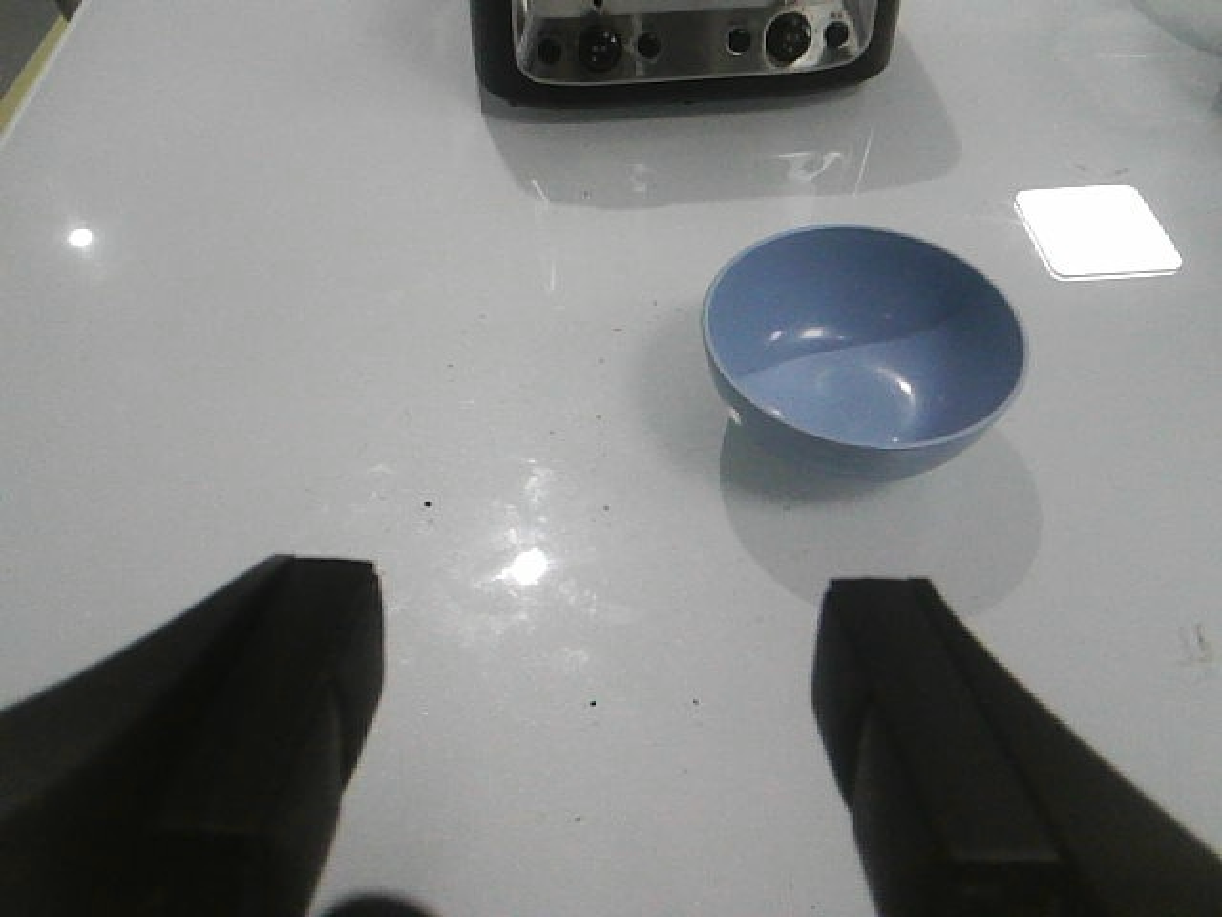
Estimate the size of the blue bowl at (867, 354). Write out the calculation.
Physical size ~ 13.1 cm
Opposite edges: (703, 328), (1022, 376)
Size in pixels = sqrt((1022 - 703)**2 + (376 - 328)**2) = 323 px
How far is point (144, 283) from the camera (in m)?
0.507
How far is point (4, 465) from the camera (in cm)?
42.8
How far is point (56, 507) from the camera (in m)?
0.412
